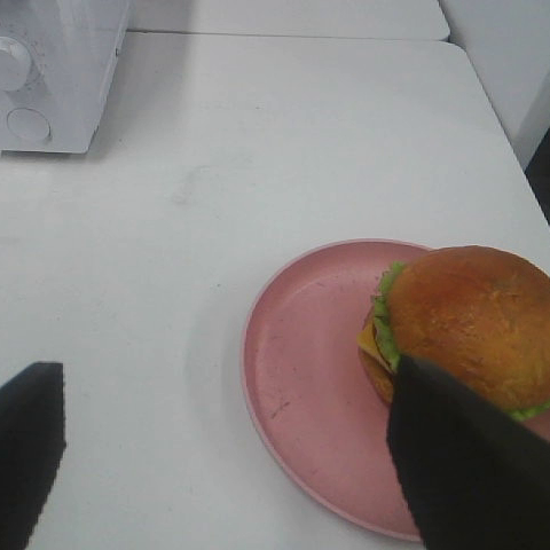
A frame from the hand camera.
To line the gripper up with the burger, it needs to move 14 cm right.
Along the gripper's pointing direction, the pink plate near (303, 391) lies ahead of the fingertips by 22 cm.
Moving straight along its axis, the tool tip reaches the level of the burger after 17 cm.
The pink plate lies to the gripper's right.
